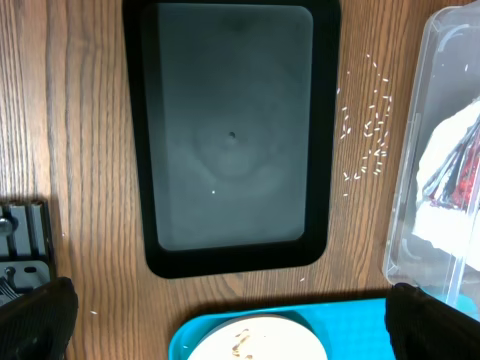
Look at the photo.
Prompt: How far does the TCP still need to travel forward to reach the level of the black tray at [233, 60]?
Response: About 26.4 cm.

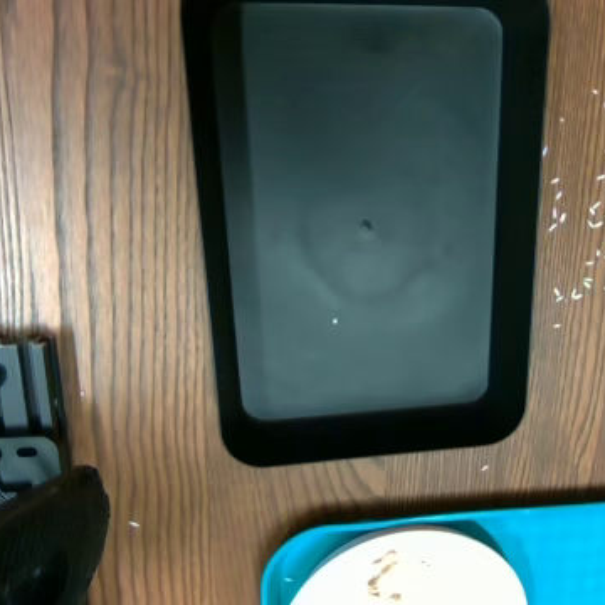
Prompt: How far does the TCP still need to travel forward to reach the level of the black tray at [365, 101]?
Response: About 26.4 cm.

